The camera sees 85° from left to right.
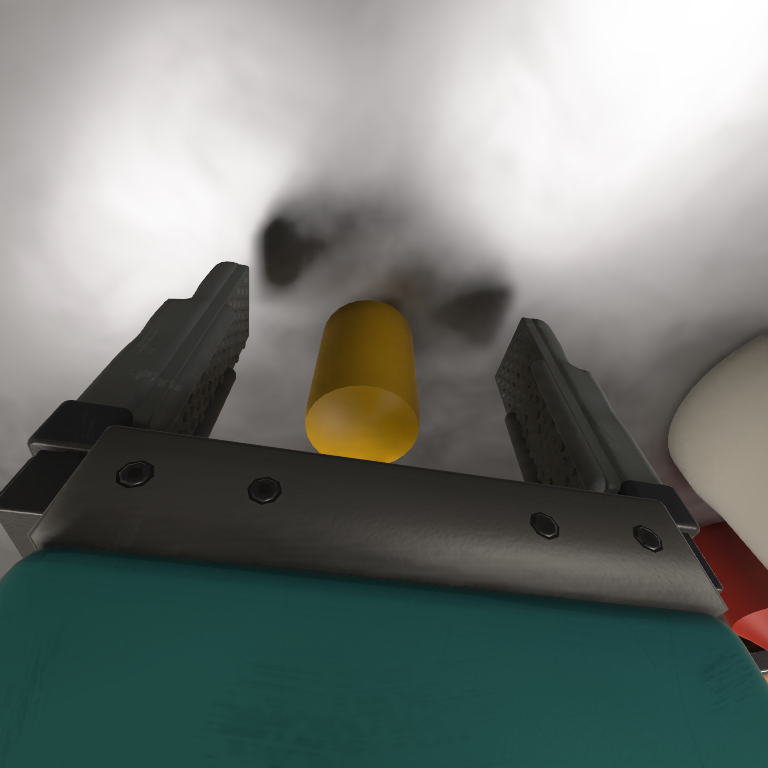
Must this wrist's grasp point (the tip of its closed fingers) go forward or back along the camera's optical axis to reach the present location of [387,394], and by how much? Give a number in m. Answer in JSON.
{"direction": "back", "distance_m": 0.026}

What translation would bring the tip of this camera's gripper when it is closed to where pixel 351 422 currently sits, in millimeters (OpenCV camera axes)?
(-9, 33, -25)

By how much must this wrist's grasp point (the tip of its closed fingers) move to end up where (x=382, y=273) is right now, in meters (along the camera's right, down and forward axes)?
(0.000, -0.021, 0.008)

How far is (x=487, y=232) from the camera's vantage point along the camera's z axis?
0.493 ft

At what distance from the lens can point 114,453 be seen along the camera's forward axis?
0.198 feet

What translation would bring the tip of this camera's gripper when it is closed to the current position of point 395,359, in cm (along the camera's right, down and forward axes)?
(0.4, 1.3, -1.2)

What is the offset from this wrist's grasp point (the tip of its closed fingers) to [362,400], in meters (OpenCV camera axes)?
(-0.006, 0.026, -0.027)

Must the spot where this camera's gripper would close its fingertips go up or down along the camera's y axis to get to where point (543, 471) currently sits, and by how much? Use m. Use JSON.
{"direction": "down", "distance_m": 0.046}

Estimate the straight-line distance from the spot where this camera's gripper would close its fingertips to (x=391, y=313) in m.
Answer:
0.01

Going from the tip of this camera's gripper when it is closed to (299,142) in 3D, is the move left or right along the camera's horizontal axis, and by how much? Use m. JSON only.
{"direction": "left", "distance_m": 0.026}

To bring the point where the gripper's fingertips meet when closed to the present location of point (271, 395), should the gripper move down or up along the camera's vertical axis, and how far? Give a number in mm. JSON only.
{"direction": "down", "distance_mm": 26}

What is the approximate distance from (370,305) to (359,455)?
60mm

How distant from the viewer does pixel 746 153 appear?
135 millimetres

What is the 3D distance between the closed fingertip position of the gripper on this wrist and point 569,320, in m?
0.08

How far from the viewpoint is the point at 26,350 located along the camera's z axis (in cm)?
18.2

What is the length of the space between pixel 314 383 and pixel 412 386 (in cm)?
3.2

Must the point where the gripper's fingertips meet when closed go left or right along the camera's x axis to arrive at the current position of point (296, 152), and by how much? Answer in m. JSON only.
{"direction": "left", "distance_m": 0.028}

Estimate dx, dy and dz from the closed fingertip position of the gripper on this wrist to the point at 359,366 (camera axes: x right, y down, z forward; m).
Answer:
(-0.007, 0.016, -0.021)

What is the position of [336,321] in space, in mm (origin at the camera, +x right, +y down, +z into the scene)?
(-18, -24, 160)
